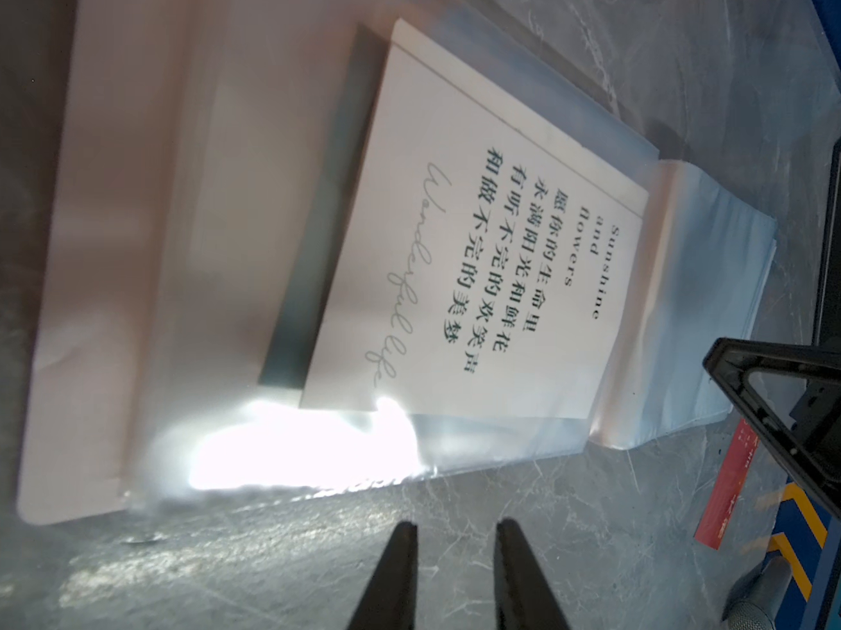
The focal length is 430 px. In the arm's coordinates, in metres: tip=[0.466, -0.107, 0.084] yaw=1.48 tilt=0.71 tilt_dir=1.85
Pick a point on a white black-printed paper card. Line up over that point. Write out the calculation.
White black-printed paper card: pixel (488, 251)
Spot straight below the gripper: (354, 440)
Error right in the image ≈ 0.047 m
Error up in the image ≈ 0.053 m
Image right, in the arm's axes = (cos(yaw), sin(yaw)) = (cos(1.48), sin(1.48)) = (0.091, 0.996)
Image up, in the arm's axes = (-sin(yaw), cos(yaw)) = (-0.996, 0.091)
Move = error right × image right + error up × image up = 0.047 × (0.091, 0.996) + 0.053 × (-0.996, 0.091) = (-0.049, 0.052) m
Goal = tip + move = (0.466, -0.107) + (-0.049, 0.052) = (0.417, -0.055) m
Length of the move = √((-0.049)² + 0.052²) = 0.071 m
Lined up already (within 0.02 m)? 0.071 ≥ 0.02, so no
